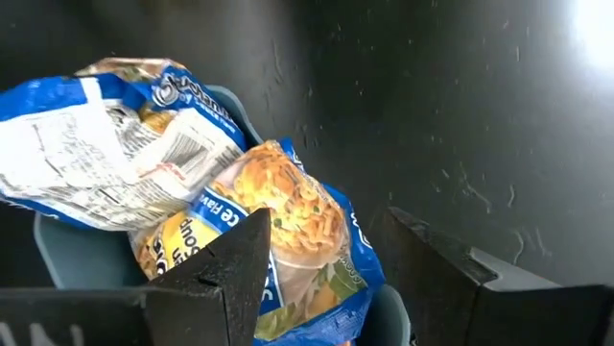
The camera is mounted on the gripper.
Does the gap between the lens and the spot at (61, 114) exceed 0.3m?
nope
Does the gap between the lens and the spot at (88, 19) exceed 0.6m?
nope
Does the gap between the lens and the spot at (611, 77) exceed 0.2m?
yep
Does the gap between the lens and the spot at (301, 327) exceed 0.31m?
nope
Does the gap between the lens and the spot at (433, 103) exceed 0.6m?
nope
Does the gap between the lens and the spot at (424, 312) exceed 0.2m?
nope
